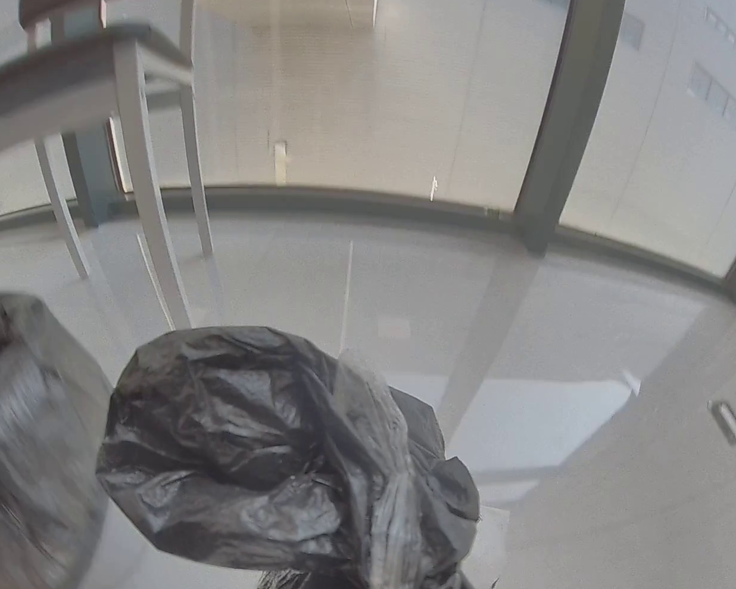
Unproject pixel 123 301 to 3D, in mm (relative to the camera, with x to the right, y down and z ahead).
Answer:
(-528, -3, 567)

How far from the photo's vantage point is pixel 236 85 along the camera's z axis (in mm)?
811

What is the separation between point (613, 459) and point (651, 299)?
80.0 centimetres

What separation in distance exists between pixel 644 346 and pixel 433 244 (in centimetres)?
64.1

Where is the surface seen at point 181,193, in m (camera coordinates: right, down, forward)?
(-0.612, -0.348, 0.925)

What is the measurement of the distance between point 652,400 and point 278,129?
1191mm

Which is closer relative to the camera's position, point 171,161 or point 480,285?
point 480,285

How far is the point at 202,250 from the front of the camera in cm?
75.4

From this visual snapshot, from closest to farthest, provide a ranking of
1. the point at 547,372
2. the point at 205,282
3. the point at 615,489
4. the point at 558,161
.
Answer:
the point at 615,489, the point at 547,372, the point at 205,282, the point at 558,161

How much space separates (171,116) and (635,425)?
4.681 feet

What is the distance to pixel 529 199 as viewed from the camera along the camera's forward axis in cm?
94.3

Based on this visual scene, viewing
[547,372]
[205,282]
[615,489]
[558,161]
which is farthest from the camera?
[558,161]

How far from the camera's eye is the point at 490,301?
0.668 m

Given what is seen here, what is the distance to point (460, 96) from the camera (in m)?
0.841

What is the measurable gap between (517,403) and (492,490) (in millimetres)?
162

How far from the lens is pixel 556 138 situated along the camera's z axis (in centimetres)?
79.1

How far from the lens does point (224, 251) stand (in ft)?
2.492

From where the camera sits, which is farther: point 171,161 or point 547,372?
point 171,161

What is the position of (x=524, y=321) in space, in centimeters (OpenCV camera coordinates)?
(34.1, 5.0, 62.4)

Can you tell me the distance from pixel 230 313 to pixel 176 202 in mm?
614

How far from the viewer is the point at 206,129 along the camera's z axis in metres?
0.872

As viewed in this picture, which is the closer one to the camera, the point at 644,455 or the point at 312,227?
the point at 644,455

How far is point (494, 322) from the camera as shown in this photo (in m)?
0.606
